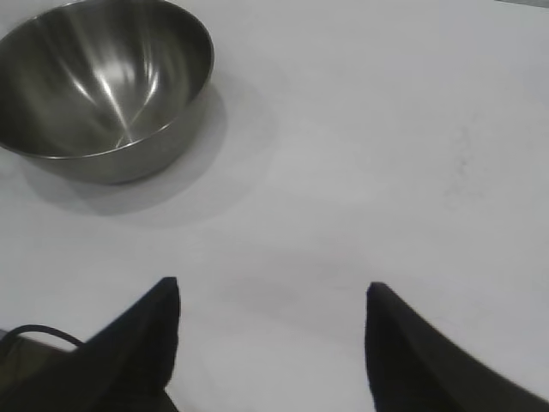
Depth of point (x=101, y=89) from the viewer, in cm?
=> It's roughly 42 centimeters from the lens.
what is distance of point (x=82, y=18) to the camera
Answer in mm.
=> Depth: 401 millimeters.
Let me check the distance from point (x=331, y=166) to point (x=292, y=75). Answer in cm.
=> Close to 12 centimeters.
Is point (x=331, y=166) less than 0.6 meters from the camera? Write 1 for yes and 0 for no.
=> 1
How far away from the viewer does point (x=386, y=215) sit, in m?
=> Maybe 0.34 meters.
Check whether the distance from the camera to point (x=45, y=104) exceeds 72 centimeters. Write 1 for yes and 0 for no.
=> 0
